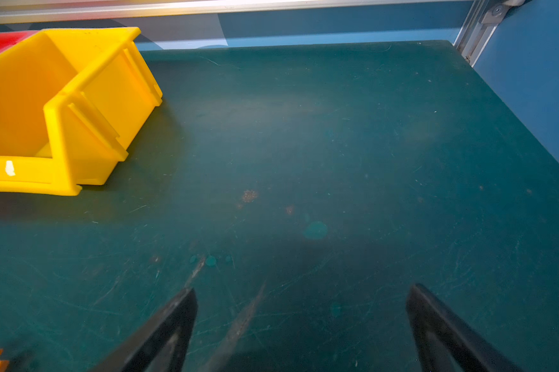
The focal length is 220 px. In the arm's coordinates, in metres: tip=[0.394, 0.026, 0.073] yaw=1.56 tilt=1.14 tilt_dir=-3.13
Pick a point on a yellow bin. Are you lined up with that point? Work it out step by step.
Yellow bin: at (74, 93)
Going straight down, the gripper lands at: (293, 320)
Error right in the image ≈ -0.169 m
Error up in the image ≈ 0.134 m
Image right, in the arm's axes = (cos(yaw), sin(yaw)) = (cos(1.56), sin(1.56)) = (0.011, 1.000)
Image up, in the arm's axes = (-sin(yaw), cos(yaw)) = (-1.000, 0.011)
Move = error right × image right + error up × image up = -0.169 × (0.011, 1.000) + 0.134 × (-1.000, 0.011) = (-0.136, -0.168) m
Target = tip + move = (0.394, 0.026) + (-0.136, -0.168) = (0.258, -0.142) m
Distance to move = √((-0.136)² + (-0.168)²) = 0.216 m
Lined up (within 0.02 m)? 0.216 ≥ 0.02, so no
